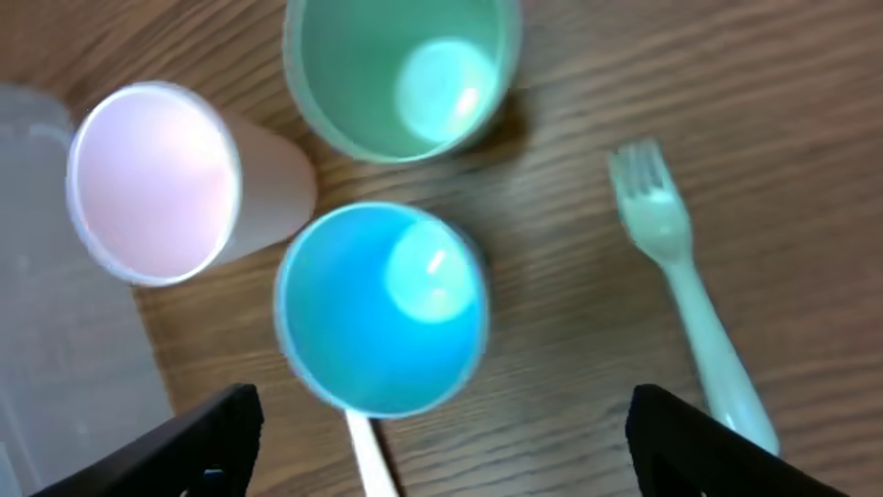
Asked which side of the pale pink cup @ column 191, row 185 the green cup @ column 400, row 64 is on, which answer would be the truth, right or left?
=> right
If the pale pink cup @ column 191, row 185 is towed to the right on screen, is it being pulled toward the blue cup @ column 381, row 309?
=> yes
